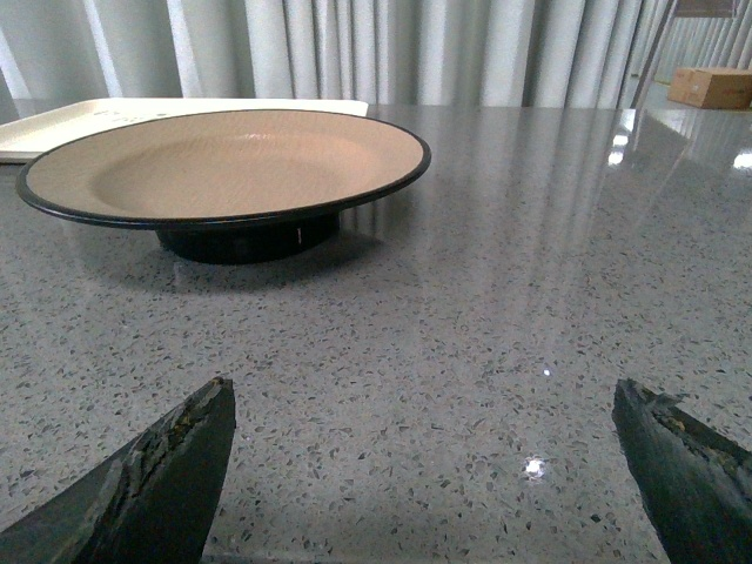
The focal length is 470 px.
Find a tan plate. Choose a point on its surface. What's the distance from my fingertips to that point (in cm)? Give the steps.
Where the fingertips would meet: pixel (413, 392), depth ≈ 10.0 cm
Tan plate: pixel (254, 167), depth ≈ 33.8 cm
Forward = object depth - fingertip depth = 33.8 - 10.0 = 23.8 cm
Right of the fingertips ≈ -9.6 cm
Down from the fingertips ≈ -11.0 cm
Distance = √(forward² + right² + down²) = √(23.8² + (-9.6)² + (-11.0)²) = 27.9 cm
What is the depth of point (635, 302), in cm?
22.7
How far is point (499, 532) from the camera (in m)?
0.126
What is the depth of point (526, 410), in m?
0.165
